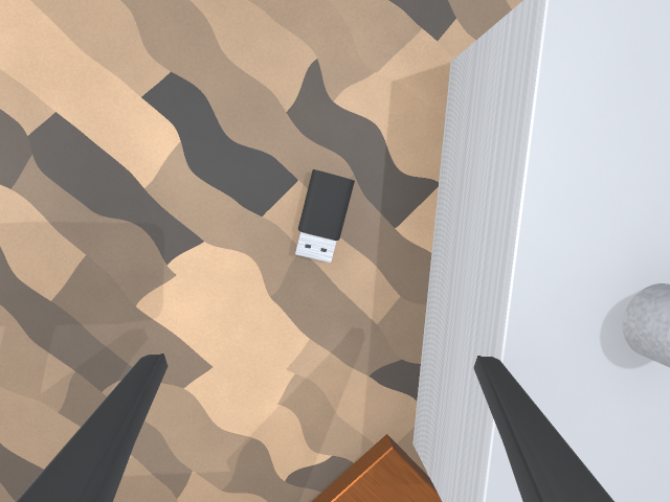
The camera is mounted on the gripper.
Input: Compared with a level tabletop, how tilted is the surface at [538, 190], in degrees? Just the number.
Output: 0
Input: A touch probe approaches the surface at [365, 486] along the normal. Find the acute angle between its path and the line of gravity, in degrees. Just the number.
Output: 0
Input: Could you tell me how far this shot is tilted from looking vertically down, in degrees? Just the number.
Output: 10
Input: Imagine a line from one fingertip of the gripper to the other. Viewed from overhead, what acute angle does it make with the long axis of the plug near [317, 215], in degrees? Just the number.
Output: 76
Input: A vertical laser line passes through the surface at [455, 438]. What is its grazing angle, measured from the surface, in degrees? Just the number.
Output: 0
